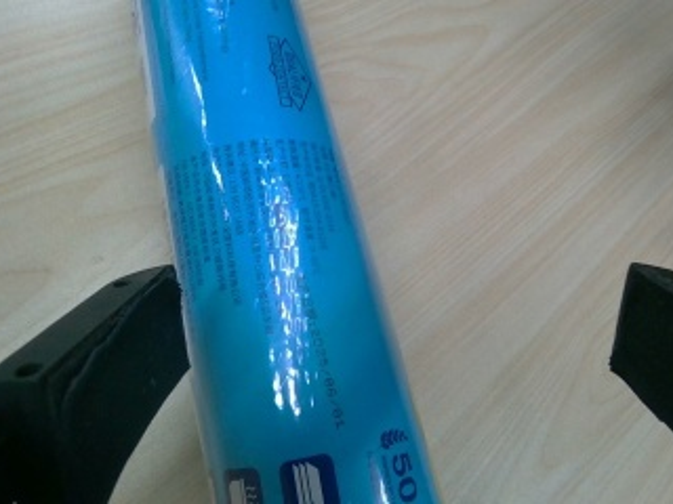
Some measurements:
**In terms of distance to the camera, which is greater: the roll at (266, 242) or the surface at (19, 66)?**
surface at (19, 66)

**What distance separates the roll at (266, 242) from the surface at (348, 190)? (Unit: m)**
0.031

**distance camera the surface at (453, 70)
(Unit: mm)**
231

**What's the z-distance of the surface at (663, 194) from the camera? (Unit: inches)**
9.6

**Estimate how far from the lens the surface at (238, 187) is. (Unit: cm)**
11.5

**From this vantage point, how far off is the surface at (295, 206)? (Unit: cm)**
11.5

